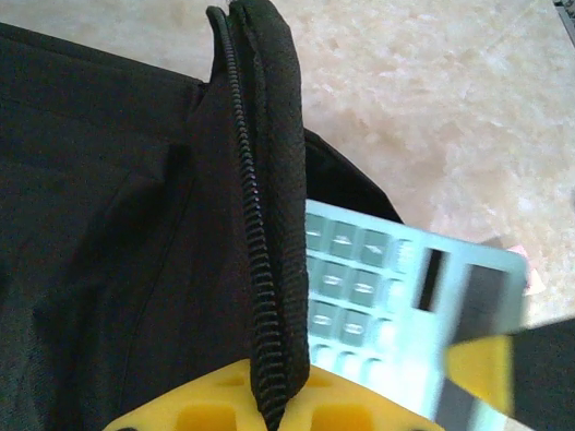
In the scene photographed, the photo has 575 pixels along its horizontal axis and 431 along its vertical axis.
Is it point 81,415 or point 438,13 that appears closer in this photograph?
point 81,415

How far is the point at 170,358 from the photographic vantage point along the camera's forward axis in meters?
0.309

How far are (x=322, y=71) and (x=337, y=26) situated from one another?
0.239 ft

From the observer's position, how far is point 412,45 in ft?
1.837

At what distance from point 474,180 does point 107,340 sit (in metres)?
0.430

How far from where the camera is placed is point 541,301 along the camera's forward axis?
1.592 ft

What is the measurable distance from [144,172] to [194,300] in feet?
0.381

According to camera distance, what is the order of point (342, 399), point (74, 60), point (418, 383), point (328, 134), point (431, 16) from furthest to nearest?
point (431, 16) → point (328, 134) → point (74, 60) → point (418, 383) → point (342, 399)

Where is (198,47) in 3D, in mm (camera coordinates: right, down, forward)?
(-101, -189, 484)

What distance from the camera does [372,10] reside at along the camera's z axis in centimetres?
56.3

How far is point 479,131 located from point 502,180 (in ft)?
0.220

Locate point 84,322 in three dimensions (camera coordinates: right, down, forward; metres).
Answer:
(-0.151, 0.080, 0.310)

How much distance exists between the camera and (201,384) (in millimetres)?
77

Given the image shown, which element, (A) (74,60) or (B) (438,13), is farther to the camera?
(B) (438,13)

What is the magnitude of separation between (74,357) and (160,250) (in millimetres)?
101

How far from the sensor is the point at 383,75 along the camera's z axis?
533 mm

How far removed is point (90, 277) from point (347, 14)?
0.442m

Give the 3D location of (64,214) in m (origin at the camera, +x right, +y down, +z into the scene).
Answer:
(-0.173, -0.001, 0.326)

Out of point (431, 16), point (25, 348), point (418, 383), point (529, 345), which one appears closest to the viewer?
point (529, 345)

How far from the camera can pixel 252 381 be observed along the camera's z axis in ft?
0.244

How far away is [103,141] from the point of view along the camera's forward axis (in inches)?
14.33

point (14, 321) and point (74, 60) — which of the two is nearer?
point (14, 321)

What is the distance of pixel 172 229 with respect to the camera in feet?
1.153
